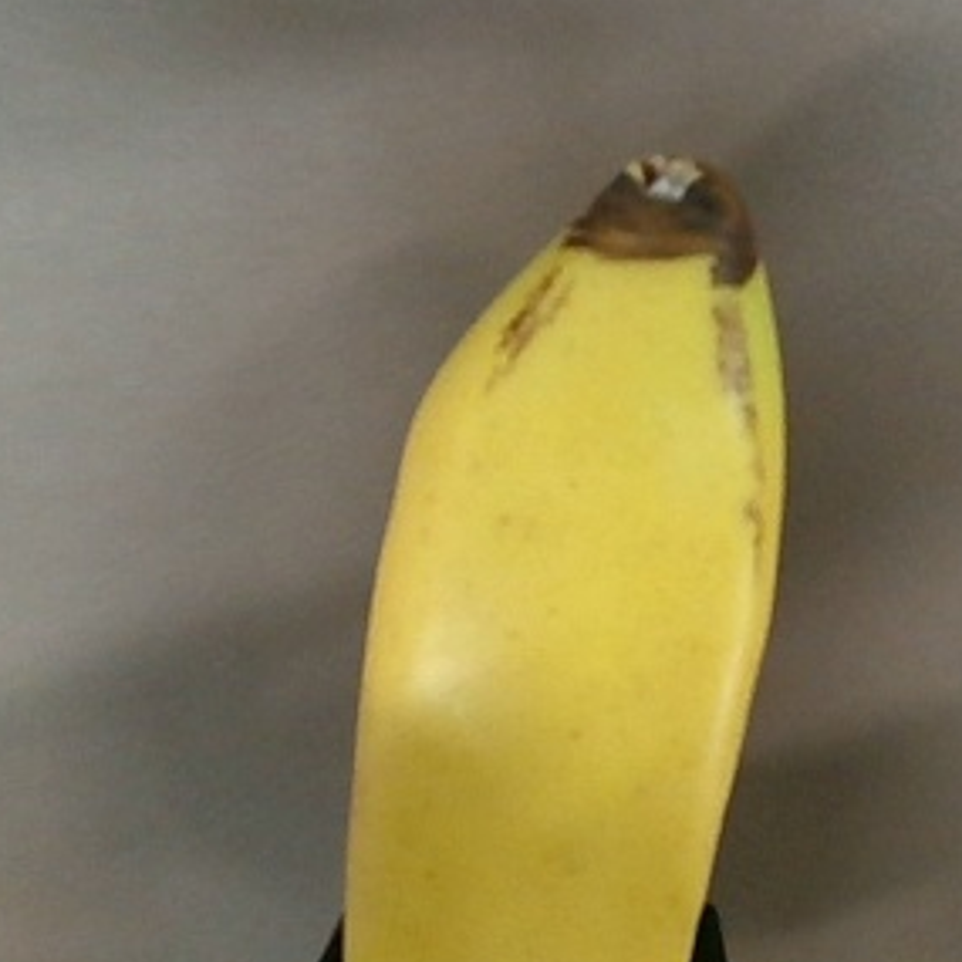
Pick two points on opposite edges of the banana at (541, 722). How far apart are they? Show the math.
Real span ≈ 3.2 cm
Endpoints: (361, 686), (735, 761)
Span in pixels = √((735 − 361)² + (761 − 686)²) = 381 px
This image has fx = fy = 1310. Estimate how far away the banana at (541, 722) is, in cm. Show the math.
Distance = focal length × real span ÷ span in pixels = 1310 × 3.2 ÷ 381 = 11.0 cm
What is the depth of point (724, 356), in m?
0.102
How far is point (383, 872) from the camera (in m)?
0.110
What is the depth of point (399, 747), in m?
0.106
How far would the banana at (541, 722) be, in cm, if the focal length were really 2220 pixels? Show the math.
Distance = focal length × real span ÷ span in pixels = 2220 × 3.2 ÷ 381 = 18.6 cm
